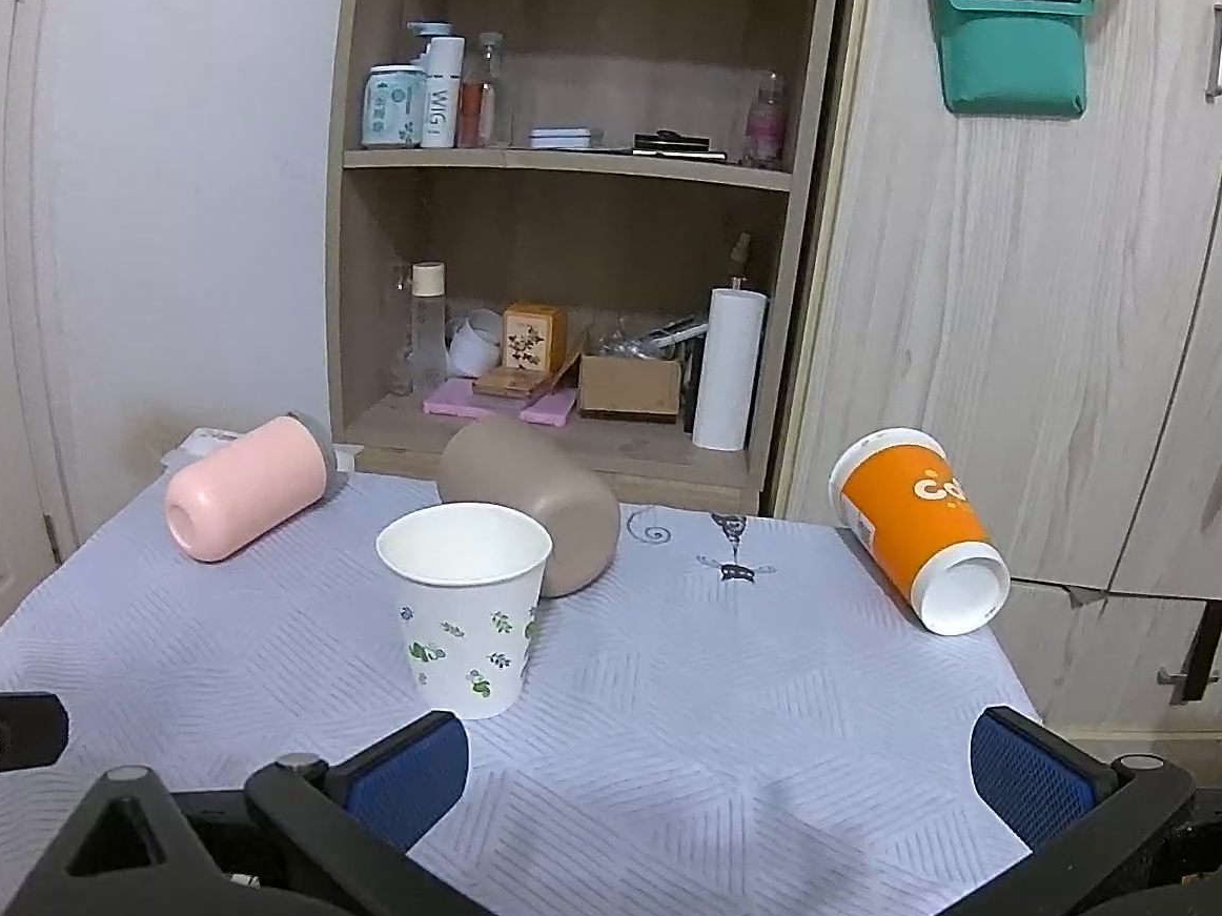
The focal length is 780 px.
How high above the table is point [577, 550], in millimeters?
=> 31 millimetres
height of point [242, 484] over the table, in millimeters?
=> 44 millimetres
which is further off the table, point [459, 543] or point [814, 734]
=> point [459, 543]
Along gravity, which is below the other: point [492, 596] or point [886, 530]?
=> point [886, 530]
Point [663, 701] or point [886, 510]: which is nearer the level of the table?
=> point [663, 701]
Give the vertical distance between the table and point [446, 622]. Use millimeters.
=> 55 millimetres
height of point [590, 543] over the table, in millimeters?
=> 34 millimetres
